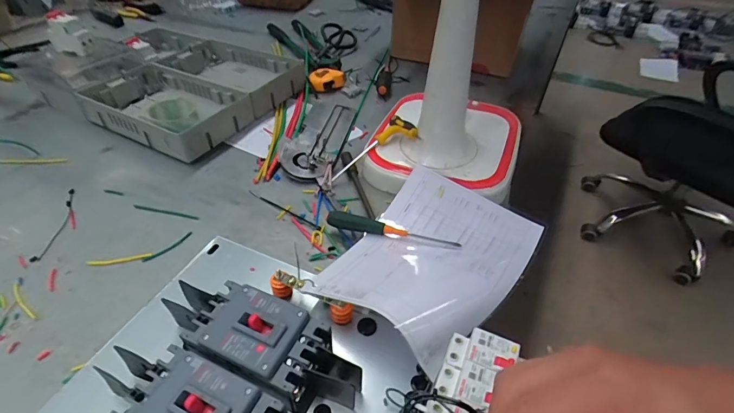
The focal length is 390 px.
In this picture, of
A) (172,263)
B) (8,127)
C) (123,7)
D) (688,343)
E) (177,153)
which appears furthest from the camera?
(123,7)

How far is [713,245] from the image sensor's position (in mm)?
1311

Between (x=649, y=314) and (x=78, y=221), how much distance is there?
1.426 metres

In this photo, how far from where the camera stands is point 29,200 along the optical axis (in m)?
0.629

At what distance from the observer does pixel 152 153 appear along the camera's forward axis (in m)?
0.729

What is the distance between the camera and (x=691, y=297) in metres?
1.204

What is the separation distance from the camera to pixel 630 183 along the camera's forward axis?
1546 mm

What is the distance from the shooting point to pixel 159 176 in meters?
0.675

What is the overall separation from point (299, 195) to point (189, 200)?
175 millimetres

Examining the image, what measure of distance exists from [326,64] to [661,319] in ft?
3.881

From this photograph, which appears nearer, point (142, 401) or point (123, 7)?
point (142, 401)

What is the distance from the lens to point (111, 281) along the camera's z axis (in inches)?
20.36

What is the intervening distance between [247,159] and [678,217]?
4.671ft

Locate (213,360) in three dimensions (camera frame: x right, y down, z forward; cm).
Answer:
(-14.2, 14.2, 36.4)

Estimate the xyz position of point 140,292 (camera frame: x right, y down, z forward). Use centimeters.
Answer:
(-29.0, 11.1, 50.4)

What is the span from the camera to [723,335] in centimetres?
112.3

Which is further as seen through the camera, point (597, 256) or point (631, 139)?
point (597, 256)

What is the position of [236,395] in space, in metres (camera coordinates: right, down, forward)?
(-0.113, 0.164, 0.341)

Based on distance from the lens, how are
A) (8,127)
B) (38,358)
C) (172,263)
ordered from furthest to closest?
1. (8,127)
2. (172,263)
3. (38,358)

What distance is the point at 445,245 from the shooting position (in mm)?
536

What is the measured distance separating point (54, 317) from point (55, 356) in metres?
0.056

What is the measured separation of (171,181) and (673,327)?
1.349 meters

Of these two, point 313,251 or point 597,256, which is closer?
point 313,251
